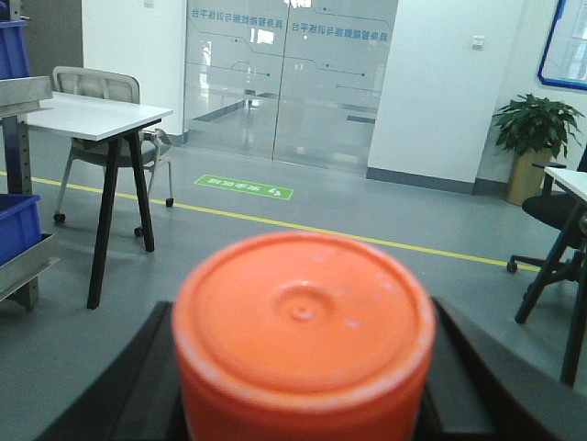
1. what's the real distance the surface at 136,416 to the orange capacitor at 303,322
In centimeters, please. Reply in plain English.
The estimated distance from the orange capacitor at 303,322 to the surface at 136,416 is 3.0 cm.
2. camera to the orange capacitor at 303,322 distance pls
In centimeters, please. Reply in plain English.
In this image, the depth of the orange capacitor at 303,322 is roughly 7.6 cm.
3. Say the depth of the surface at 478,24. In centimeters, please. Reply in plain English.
The camera is separated from the surface at 478,24 by 365.5 cm.
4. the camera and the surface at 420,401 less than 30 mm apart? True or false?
False
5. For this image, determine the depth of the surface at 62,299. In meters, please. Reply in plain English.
The camera sees the surface at 62,299 at a depth of 1.898 m.
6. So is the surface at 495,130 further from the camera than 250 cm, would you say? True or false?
True
